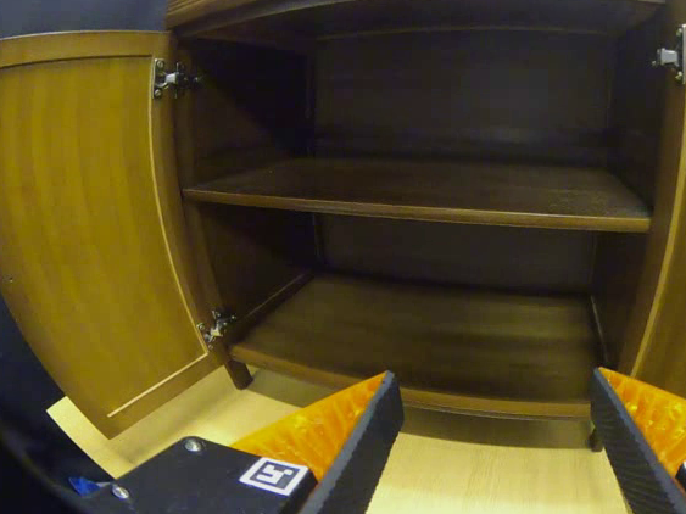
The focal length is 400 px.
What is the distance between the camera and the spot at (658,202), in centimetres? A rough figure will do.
23 cm

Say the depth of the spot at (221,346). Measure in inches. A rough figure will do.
22 in

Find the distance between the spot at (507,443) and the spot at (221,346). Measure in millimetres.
421 mm

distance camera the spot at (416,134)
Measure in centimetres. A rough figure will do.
57 cm

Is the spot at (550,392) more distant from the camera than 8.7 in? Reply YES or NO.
YES

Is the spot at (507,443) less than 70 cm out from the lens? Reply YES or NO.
YES

